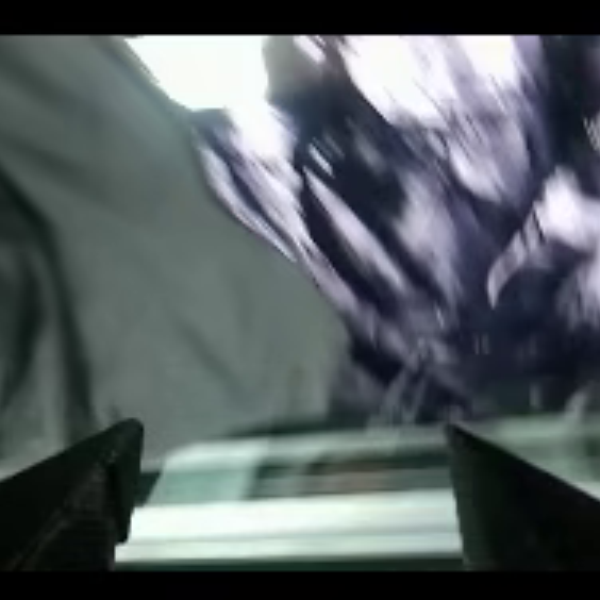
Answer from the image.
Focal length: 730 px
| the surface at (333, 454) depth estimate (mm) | 403 |
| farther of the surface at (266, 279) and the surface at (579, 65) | surface at (266, 279) |
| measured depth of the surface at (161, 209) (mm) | 347 |
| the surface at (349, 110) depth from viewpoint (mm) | 310 |
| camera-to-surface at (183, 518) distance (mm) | 450 |
